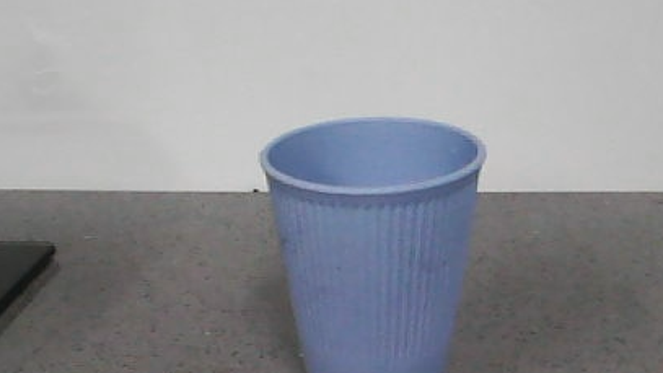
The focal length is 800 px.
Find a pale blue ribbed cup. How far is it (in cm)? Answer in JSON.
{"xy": [373, 196], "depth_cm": 25.8}
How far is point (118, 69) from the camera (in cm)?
52.4
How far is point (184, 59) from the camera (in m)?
0.52
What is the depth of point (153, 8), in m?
0.50
